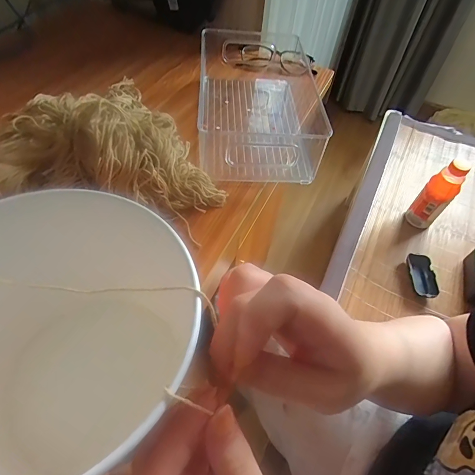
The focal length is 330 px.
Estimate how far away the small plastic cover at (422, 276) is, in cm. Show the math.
Edges: (416, 254), (428, 298)
Actual span ≈ 10.4 cm
Apparent span = √((428 - 416)² + (298 - 254)²) = 46 px
Distance from the camera = focal length · actual span / apparent span = 330 · 10.4 / 46 = 74.6 cm
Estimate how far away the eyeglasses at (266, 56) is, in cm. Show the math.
Edges: (240, 51), (309, 65)
Actual span ≈ 12.6 cm
Apparent span = √((309 - 240)² + (65 - 51)²) = 70 px
Distance from the camera = focal length · actual span / apparent span = 330 · 12.6 / 70 = 59.4 cm
